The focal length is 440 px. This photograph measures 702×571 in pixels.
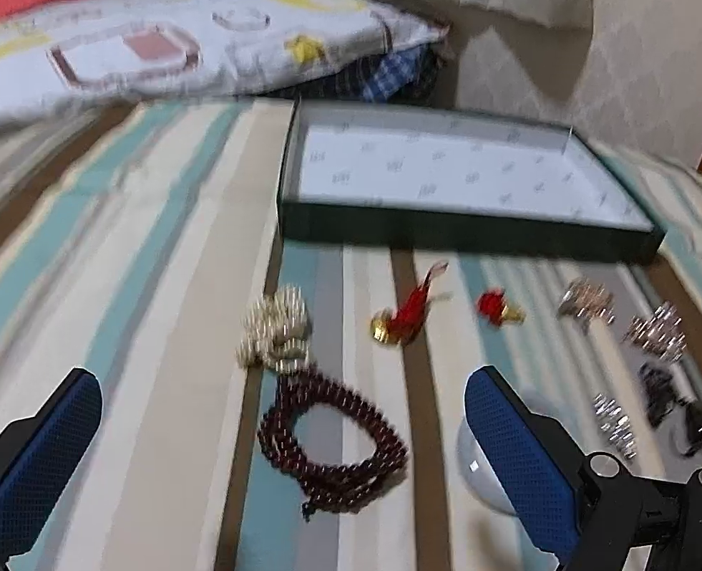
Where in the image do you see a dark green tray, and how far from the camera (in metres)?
[462,231], 0.313 metres

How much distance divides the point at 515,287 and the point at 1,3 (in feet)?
7.435

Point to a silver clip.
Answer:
[615, 425]

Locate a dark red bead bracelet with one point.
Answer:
(333, 447)

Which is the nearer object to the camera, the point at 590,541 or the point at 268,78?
the point at 590,541

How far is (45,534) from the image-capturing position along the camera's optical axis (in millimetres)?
133

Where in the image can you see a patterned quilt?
(114, 68)

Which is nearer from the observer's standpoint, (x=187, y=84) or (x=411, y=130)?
(x=411, y=130)

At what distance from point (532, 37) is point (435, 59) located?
0.276 metres

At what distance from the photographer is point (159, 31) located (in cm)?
68.0

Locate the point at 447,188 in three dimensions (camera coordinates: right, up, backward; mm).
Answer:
(87, 84, -380)

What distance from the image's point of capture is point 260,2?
35.04 inches

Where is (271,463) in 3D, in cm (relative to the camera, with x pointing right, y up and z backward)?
(-3.3, -8.0, -18.3)

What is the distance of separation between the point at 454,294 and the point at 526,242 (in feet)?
0.290

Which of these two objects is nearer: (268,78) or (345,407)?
(345,407)

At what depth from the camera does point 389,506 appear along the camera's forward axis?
174 millimetres

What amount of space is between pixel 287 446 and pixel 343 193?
22.4 centimetres

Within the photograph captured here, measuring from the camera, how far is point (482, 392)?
0.361ft

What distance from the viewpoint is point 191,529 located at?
0.504 ft

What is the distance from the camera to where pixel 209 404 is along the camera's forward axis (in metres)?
0.202

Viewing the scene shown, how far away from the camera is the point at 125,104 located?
50.9 centimetres
